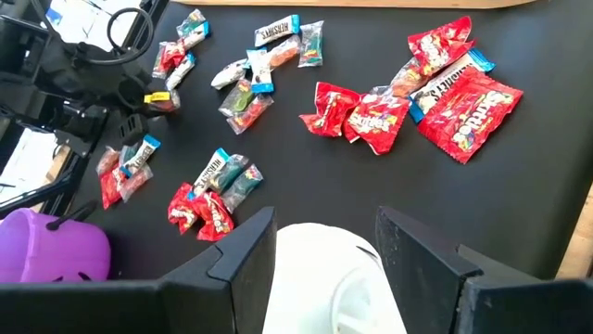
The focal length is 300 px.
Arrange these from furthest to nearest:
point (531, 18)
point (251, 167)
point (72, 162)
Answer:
point (72, 162), point (251, 167), point (531, 18)

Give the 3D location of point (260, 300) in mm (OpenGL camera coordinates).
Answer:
(-11, -36, -80)

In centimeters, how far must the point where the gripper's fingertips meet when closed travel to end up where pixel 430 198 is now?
23.3

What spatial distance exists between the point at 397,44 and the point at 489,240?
0.256 meters

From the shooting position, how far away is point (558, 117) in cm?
26.6

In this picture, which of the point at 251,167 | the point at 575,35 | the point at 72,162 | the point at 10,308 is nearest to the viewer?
the point at 10,308

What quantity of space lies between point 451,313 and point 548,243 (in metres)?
0.260

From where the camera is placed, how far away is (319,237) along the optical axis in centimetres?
25.6

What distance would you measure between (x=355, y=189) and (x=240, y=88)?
0.858 feet

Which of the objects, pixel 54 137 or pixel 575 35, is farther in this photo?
pixel 54 137

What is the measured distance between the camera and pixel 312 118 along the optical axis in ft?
1.289

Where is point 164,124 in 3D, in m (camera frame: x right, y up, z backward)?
(-0.267, 0.081, -0.577)

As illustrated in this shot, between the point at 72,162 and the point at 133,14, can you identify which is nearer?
the point at 72,162

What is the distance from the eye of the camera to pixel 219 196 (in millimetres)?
451

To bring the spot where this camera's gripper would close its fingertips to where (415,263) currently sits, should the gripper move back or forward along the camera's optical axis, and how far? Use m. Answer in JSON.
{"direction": "back", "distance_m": 0.033}

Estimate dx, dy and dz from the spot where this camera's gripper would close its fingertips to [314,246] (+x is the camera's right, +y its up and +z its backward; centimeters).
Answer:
(0.0, -5.2, -15.8)

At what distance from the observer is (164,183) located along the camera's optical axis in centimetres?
52.9

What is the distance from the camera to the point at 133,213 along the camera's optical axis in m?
0.549

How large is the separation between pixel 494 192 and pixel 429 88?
0.427 ft

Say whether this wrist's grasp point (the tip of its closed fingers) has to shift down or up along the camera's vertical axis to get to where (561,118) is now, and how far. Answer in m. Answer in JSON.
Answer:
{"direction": "up", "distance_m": 0.062}

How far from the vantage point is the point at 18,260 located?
47.8 cm

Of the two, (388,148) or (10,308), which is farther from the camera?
(388,148)

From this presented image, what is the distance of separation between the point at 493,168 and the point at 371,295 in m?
0.174

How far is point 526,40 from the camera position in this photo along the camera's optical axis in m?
0.298

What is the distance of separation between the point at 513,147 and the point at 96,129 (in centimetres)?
77.4

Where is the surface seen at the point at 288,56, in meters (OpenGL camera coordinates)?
(-0.021, 0.171, -0.463)

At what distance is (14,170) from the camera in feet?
2.865
